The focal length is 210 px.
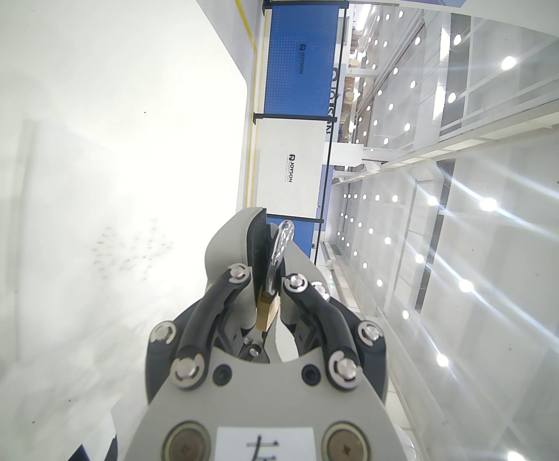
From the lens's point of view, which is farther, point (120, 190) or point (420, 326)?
point (420, 326)

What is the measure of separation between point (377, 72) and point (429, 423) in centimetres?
1105.7

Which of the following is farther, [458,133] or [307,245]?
[458,133]

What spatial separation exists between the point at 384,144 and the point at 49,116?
28.345ft

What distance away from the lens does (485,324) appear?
414.5 centimetres

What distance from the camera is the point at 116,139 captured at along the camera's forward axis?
221mm

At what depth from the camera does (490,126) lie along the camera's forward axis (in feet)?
13.10

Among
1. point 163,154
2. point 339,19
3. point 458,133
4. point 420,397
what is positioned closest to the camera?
point 163,154

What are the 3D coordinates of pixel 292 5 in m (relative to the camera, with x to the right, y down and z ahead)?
(0.275, -3.004, 2.579)

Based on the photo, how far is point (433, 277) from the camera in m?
5.55

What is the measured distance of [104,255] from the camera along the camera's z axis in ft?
0.75

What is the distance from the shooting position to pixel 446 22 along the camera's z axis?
4.77m

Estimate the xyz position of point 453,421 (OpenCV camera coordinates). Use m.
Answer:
(4.364, 4.609, 4.432)

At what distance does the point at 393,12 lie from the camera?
6213 mm

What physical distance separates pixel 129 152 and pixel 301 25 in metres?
3.62

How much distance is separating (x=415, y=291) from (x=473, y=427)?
331.8 centimetres

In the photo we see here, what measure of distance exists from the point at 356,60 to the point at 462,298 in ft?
28.05

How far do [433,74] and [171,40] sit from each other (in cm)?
775.4

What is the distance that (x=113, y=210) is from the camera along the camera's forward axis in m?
0.23

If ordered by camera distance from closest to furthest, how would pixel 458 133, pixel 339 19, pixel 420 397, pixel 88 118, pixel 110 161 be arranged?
pixel 88 118 < pixel 110 161 < pixel 339 19 < pixel 458 133 < pixel 420 397

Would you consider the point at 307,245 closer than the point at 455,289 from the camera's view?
Yes

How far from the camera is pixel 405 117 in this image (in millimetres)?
6291

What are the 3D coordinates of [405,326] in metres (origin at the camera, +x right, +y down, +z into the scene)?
(4.129, 2.980, 6.263)
